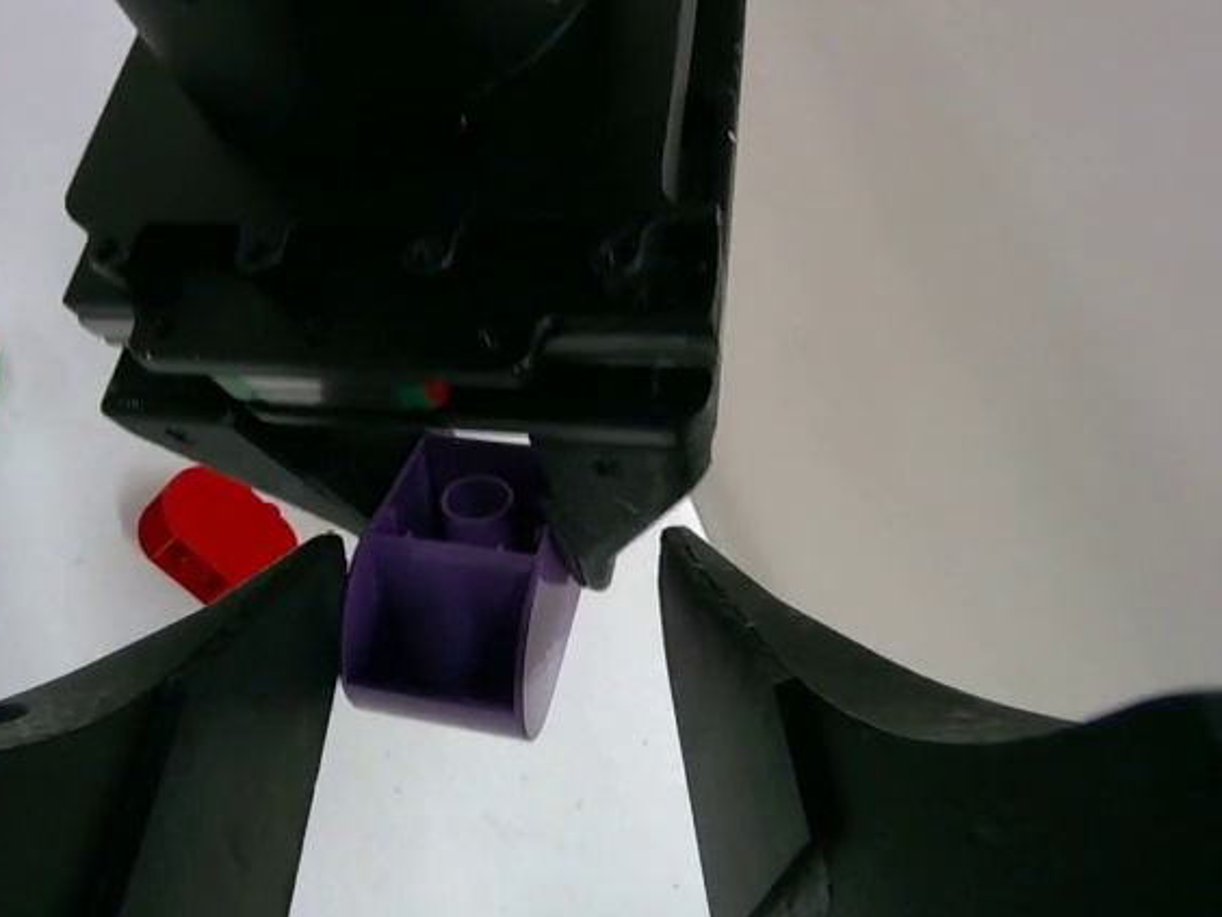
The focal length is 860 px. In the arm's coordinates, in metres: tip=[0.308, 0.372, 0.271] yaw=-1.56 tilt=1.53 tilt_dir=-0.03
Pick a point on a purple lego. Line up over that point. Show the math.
Purple lego: at (464, 595)
Going straight down, the gripper lands at: (503, 550)
Error right in the image ≈ -0.004 m
Error up in the image ≈ -0.008 m
Image right, in the arm's axes = (cos(yaw), sin(yaw)) = (cos(-1.56), sin(-1.56)) = (0.011, -1.000)
Image up, in the arm's axes = (-sin(yaw), cos(yaw)) = (1.000, 0.011)
Move = error right * image right + error up * image up = -0.004 * (0.011, -1.000) + (-0.008) * (1.000, 0.011) = (-0.008, 0.004) m
Target = tip + move = (0.308, 0.372) + (-0.008, 0.004) = (0.300, 0.376) m
Distance to move = sqrt((-0.008)^2 + 0.004^2) = 0.009 m
Lined up already (within 0.02 m)? 0.009 < 0.02, so yes
